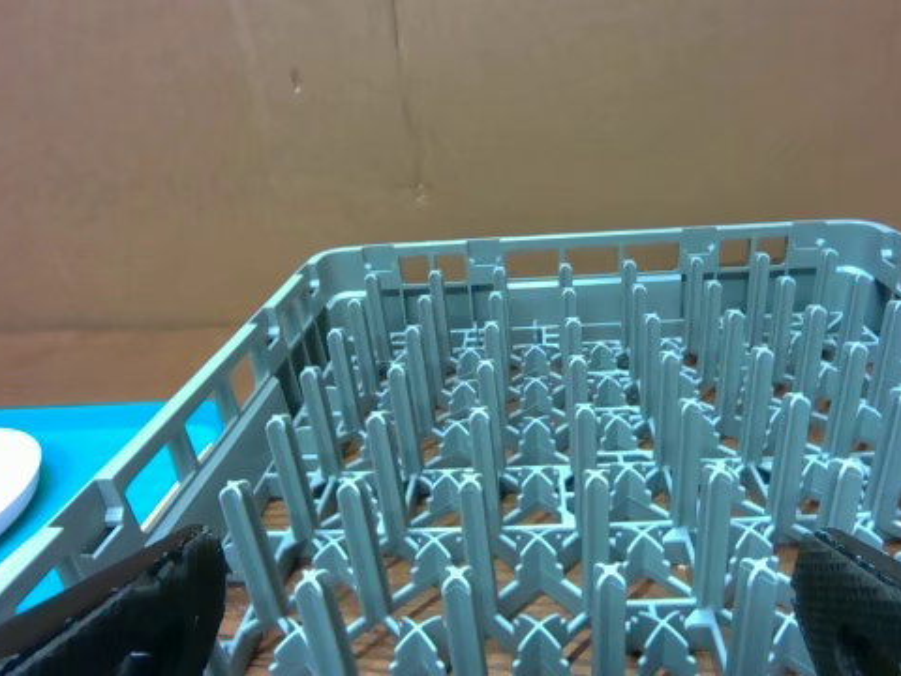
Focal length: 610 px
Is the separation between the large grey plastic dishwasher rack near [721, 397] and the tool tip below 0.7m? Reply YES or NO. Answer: YES.
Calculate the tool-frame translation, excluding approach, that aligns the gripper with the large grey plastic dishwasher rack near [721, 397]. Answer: 0.150m to the right and 0.150m down.
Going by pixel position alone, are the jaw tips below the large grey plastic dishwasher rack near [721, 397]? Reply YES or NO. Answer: YES.
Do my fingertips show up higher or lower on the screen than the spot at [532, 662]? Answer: Higher.
